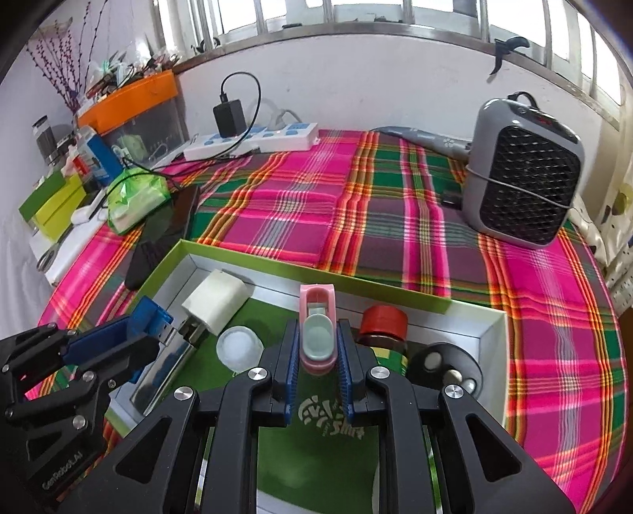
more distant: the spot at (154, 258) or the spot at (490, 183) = spot at (154, 258)
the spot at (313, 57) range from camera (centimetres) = 32.4
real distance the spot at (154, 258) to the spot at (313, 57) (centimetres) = 42.0
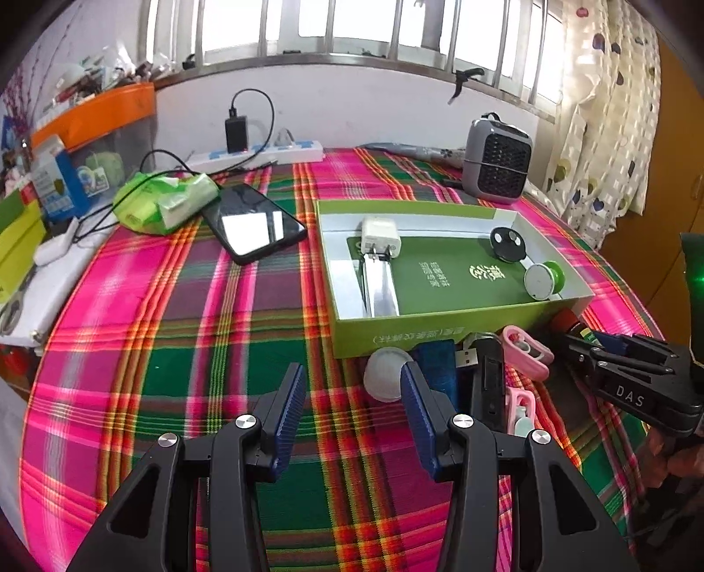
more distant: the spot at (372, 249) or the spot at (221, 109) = spot at (221, 109)
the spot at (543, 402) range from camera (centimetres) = 14.2
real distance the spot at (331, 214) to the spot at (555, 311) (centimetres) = 21.4
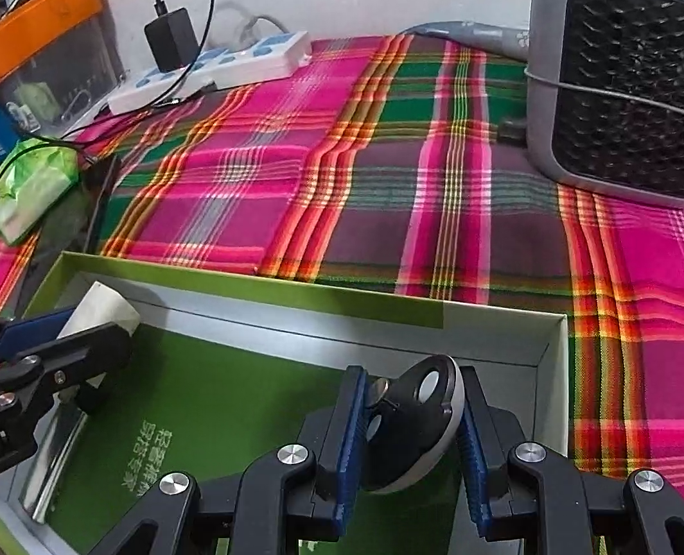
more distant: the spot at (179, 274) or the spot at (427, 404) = spot at (179, 274)
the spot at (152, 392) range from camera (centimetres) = 15.5
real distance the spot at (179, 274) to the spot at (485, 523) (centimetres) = 13.7
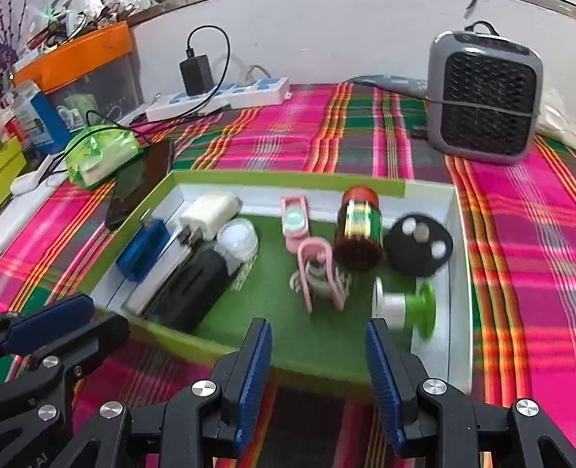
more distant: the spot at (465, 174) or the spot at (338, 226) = spot at (465, 174)
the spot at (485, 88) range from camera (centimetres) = 22.6
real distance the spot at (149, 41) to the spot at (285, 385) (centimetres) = 71.4
